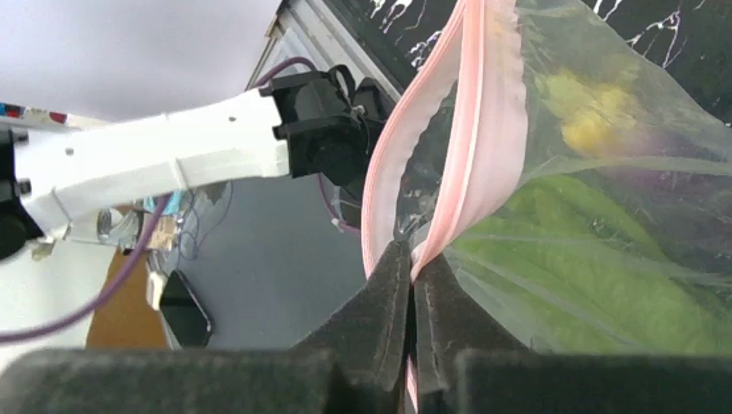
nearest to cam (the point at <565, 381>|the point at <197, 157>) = point at <565, 381>
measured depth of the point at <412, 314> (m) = 0.100
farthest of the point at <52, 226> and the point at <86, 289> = point at <86, 289>
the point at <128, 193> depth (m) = 0.463
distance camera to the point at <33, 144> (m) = 0.447
